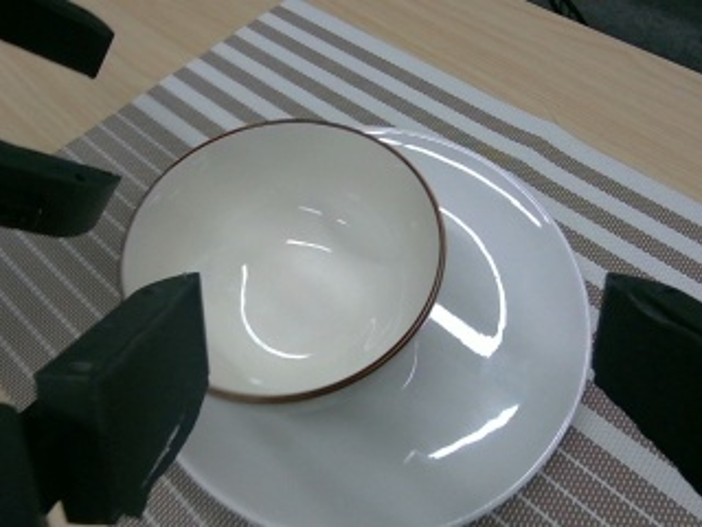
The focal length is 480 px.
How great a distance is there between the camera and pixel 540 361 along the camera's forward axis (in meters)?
0.204

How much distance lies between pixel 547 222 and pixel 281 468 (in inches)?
6.48

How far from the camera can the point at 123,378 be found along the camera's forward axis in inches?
2.51

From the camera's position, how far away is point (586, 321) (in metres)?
0.206

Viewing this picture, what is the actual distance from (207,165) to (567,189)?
19.2cm

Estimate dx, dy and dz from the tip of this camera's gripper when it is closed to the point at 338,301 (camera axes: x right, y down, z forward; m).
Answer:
(-0.016, 0.012, 0.113)

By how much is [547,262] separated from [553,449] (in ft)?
0.279

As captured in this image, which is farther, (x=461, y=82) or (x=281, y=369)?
(x=461, y=82)

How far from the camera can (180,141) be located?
29.2cm

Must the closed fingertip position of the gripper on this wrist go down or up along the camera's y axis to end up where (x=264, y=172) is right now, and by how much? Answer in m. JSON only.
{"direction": "up", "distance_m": 0.046}

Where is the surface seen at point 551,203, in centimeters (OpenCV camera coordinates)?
(11.0, -3.3, 25.9)

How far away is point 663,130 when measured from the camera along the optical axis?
285mm

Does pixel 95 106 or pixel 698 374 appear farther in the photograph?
pixel 95 106

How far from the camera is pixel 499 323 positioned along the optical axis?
0.713 feet

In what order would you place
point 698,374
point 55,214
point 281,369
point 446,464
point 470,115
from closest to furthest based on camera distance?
point 698,374
point 55,214
point 446,464
point 281,369
point 470,115

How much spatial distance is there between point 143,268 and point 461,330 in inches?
5.38

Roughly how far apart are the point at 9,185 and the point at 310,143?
108 millimetres

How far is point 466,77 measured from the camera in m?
0.314

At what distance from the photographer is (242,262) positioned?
21.7cm

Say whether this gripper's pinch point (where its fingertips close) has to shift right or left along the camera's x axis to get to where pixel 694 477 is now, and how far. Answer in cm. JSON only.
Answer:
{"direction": "right", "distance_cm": 4.1}

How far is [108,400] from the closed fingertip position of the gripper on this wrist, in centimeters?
6.7

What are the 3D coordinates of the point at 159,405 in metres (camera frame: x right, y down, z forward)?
(-0.029, 0.022, 0.073)

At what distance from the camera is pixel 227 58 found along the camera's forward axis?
331mm

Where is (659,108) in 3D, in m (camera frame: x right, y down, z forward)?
(0.194, -0.098, 0.295)

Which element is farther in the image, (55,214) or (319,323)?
(319,323)

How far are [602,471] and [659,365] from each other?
144 millimetres

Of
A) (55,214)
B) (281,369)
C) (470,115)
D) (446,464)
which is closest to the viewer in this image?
(55,214)
